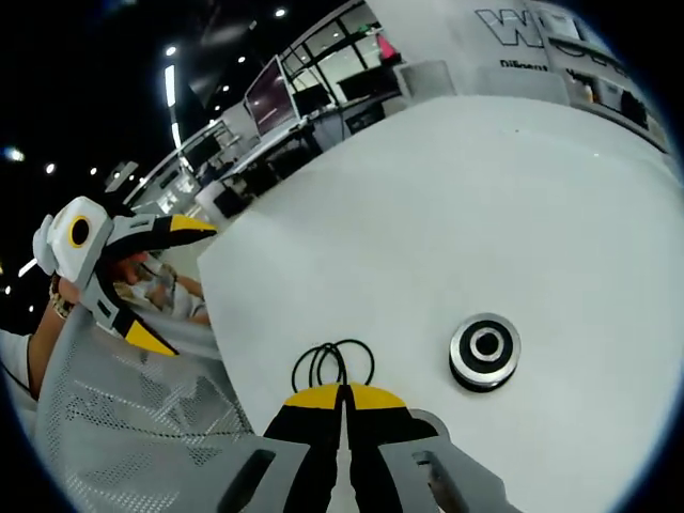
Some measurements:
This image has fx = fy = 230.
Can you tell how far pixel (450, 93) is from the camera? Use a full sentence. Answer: Pixel (450, 93) lies at roughly 112.9 centimeters from the camera.
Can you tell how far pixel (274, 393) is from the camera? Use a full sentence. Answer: Pixel (274, 393) lies at roughly 15.2 centimeters from the camera.
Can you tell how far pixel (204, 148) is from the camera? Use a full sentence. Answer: Pixel (204, 148) lies at roughly 257.6 centimeters from the camera.
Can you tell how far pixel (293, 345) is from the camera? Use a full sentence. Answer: Pixel (293, 345) lies at roughly 17.8 centimeters from the camera.
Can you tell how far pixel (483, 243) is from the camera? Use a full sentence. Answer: Pixel (483, 243) lies at roughly 16.5 centimeters from the camera.
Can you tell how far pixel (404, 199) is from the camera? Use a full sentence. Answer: Pixel (404, 199) lies at roughly 25.4 centimeters from the camera.
